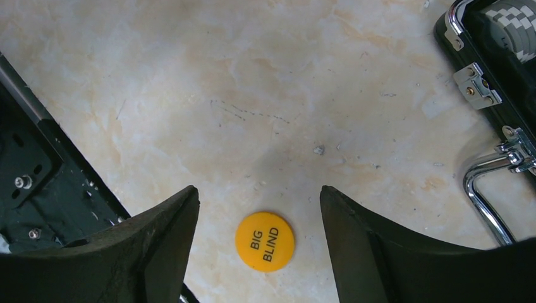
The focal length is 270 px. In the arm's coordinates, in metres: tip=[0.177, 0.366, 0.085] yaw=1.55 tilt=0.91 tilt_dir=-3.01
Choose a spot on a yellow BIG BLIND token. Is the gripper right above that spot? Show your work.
Yellow BIG BLIND token: at (265, 236)
Going straight down, the gripper lands at: (279, 181)
Offset right in the image ≈ -0.011 m
Offset up in the image ≈ -0.044 m
Image right, in the arm's axes = (cos(yaw), sin(yaw)) = (cos(1.55), sin(1.55)) = (0.021, 1.000)
Image up, in the arm's axes = (-sin(yaw), cos(yaw)) = (-1.000, 0.021)
Move = offset right × image right + offset up × image up = -0.011 × (0.021, 1.000) + (-0.044) × (-1.000, 0.021) = (0.044, -0.012) m
Target = tip + move = (0.177, 0.366) + (0.044, -0.012) = (0.221, 0.354) m
Distance to move = √(0.044² + (-0.012)²) = 0.046 m
Lined up (within 0.02 m)? 0.046 ≥ 0.02, so no
